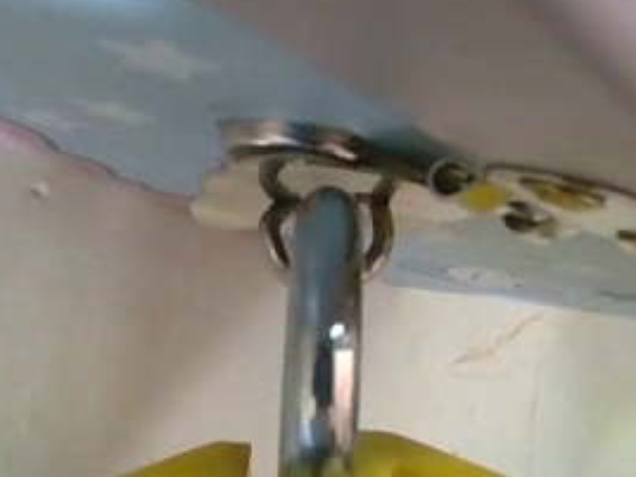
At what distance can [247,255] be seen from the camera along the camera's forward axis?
0.13 metres

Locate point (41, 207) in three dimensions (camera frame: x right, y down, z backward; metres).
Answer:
(-0.030, -0.003, -0.101)

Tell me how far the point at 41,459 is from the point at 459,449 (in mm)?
96

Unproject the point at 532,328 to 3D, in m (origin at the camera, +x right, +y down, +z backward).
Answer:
(0.045, 0.019, -0.203)

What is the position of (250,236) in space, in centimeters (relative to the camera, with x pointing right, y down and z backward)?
(-0.9, -0.1, -12.9)

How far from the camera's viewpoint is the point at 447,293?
0.552ft

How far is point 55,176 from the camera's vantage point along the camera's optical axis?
0.10 metres

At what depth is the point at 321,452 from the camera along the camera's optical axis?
7.4cm

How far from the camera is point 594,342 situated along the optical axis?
0.23 metres

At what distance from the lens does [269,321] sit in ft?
0.44

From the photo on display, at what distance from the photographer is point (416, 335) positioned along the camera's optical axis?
0.17 metres

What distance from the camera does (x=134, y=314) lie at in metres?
0.11

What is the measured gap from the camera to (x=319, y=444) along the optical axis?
0.07 m
